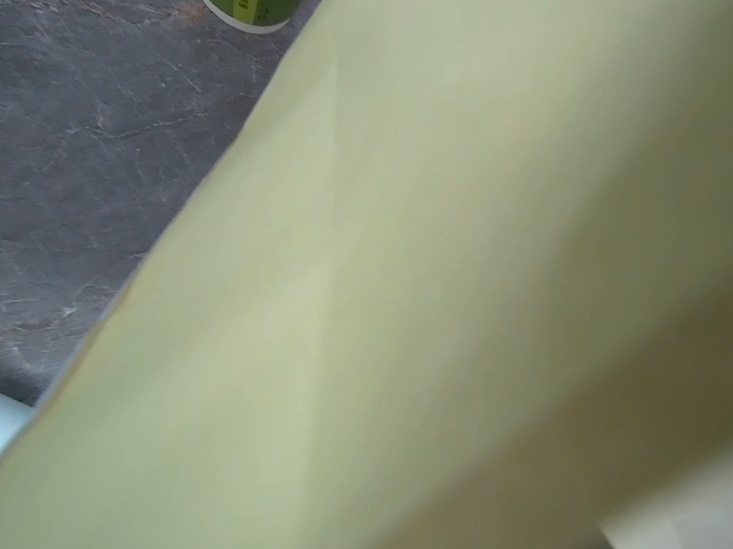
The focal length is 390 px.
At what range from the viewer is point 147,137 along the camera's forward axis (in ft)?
0.849

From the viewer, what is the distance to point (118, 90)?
256mm

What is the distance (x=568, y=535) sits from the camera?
66 mm

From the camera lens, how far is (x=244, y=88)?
277 mm

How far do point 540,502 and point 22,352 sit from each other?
0.865 ft

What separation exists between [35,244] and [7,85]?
0.248ft

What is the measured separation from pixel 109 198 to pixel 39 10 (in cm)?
9.3

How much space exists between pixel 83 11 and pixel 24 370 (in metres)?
0.183

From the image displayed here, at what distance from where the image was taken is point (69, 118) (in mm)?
249

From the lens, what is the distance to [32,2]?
0.246 m

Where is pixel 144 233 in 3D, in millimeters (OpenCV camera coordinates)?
(-124, -22, 256)

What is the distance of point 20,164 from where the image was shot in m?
0.241

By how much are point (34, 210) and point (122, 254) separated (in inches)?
1.60

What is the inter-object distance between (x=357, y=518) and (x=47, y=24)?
285 mm

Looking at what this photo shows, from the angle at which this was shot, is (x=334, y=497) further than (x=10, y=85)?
No

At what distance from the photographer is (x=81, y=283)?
0.246 m

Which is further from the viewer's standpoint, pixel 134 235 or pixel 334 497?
pixel 134 235

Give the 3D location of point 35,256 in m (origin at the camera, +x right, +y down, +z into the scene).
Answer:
(-0.167, -0.008, 0.241)

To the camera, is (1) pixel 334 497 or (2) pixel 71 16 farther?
(2) pixel 71 16

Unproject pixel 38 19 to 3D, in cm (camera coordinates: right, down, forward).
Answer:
(-16.6, -12.4, 24.7)

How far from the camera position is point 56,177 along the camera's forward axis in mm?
245
